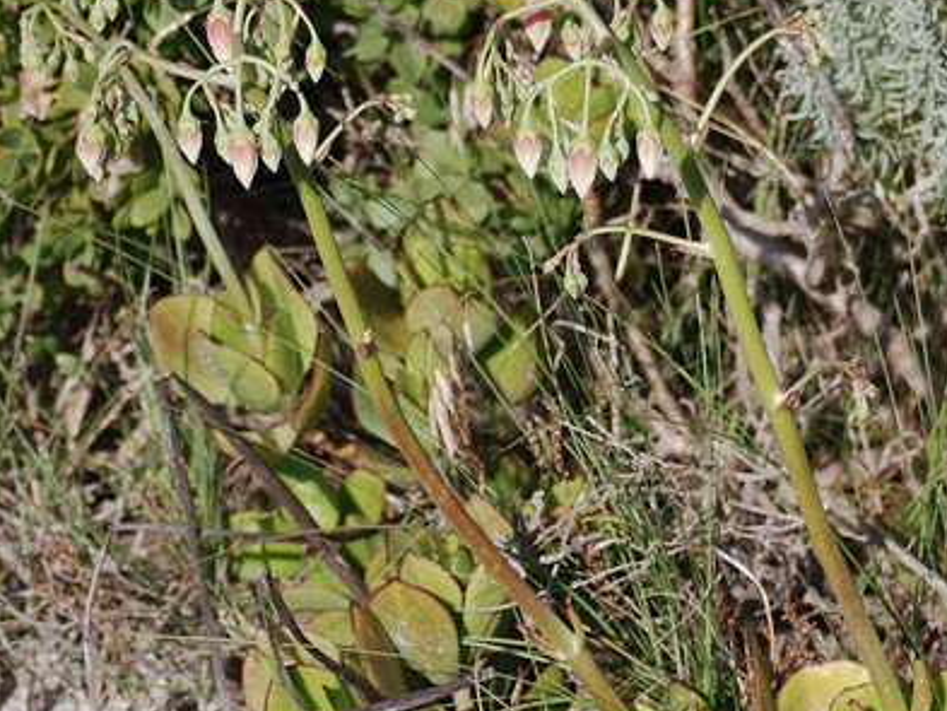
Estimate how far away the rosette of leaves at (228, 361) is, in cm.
217.6
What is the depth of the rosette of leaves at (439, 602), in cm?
204.1
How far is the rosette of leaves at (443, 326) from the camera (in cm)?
230.5
